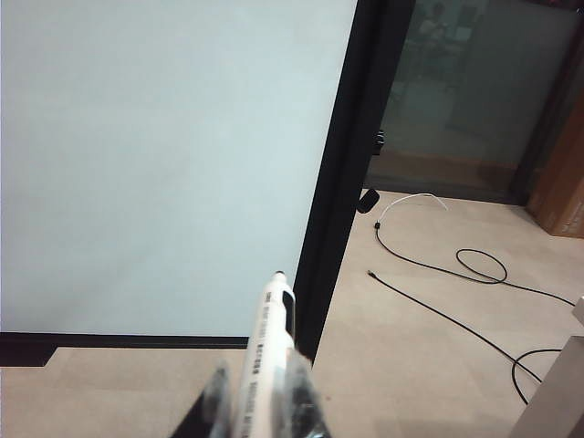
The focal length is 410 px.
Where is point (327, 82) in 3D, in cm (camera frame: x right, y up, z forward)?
(2.2, 10.0, 30.8)

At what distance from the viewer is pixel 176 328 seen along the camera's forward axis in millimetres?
398

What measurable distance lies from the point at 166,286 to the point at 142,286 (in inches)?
0.79

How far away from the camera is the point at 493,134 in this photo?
243.8 centimetres

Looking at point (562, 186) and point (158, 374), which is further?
point (562, 186)

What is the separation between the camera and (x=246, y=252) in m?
0.37

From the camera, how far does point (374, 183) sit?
2521mm

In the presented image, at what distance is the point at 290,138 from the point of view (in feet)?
1.07

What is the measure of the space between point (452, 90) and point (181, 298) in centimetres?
227.3

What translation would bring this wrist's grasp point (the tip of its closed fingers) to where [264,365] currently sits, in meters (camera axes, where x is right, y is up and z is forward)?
(0.000, -0.001, 0.013)

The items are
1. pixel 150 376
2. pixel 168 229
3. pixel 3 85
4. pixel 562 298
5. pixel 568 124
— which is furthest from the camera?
pixel 568 124

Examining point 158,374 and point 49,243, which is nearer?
point 49,243

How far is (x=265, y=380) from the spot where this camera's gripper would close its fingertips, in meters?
0.008

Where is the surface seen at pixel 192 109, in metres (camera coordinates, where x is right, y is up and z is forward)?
(-0.076, 0.079, 0.303)

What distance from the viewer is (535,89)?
91.73 inches

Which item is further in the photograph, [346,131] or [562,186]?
[562,186]

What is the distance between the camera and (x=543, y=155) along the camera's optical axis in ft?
8.11

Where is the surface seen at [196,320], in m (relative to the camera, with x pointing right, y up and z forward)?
(-0.096, -0.098, 0.397)

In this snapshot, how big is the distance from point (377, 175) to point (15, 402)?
2.02 m

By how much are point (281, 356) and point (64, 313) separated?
33.1 centimetres

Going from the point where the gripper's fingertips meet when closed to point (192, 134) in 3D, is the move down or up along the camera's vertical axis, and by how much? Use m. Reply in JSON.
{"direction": "up", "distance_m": 0.100}

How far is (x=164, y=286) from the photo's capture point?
37.3 cm

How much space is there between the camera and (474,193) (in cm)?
260.8

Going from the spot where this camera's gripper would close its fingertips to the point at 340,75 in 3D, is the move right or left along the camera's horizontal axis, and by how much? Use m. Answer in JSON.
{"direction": "right", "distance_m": 0.041}

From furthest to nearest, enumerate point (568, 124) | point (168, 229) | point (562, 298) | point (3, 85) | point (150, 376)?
point (568, 124)
point (562, 298)
point (150, 376)
point (168, 229)
point (3, 85)

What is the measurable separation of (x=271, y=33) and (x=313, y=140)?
8.4cm

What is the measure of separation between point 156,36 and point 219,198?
126 mm
